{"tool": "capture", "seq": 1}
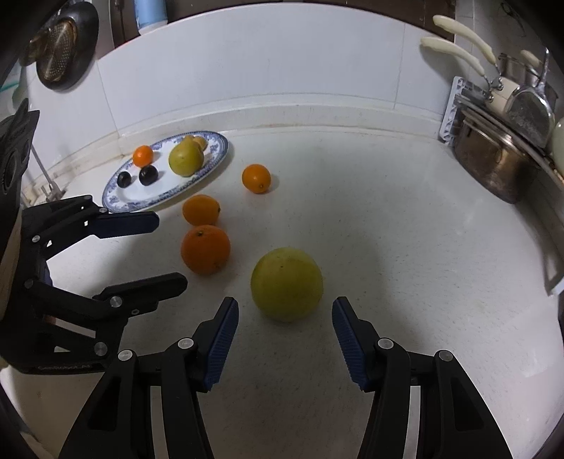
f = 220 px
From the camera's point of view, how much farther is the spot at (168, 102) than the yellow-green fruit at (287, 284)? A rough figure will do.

18 cm

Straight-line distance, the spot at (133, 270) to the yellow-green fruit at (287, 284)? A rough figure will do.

16 cm

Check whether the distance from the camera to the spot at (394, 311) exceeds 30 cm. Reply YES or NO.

NO

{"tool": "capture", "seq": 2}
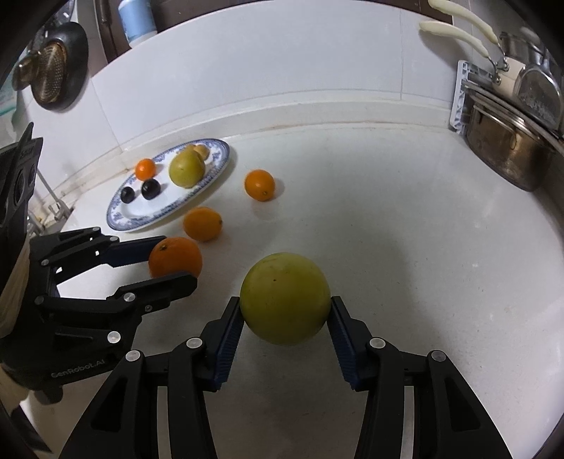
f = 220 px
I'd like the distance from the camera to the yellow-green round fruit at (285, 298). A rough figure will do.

9 cm

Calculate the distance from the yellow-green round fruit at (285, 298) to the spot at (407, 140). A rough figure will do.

34 cm

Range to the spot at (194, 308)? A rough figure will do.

16 cm

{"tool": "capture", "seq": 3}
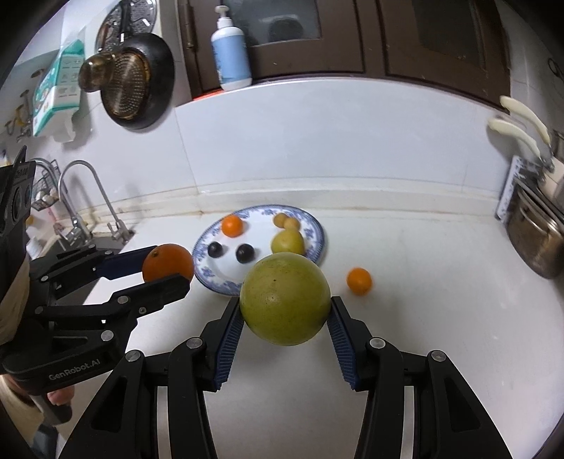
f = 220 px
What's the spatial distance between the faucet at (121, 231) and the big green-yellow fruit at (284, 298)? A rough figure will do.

54 cm

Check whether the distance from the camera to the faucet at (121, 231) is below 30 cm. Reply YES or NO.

NO

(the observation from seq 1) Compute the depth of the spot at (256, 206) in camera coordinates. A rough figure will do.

22 cm

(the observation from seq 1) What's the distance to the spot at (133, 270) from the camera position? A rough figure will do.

18 cm

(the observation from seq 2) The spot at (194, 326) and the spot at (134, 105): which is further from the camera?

the spot at (134, 105)

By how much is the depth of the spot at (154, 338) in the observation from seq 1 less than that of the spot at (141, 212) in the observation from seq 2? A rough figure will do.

11 cm

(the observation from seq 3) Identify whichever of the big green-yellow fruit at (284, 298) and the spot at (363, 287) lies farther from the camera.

the spot at (363, 287)

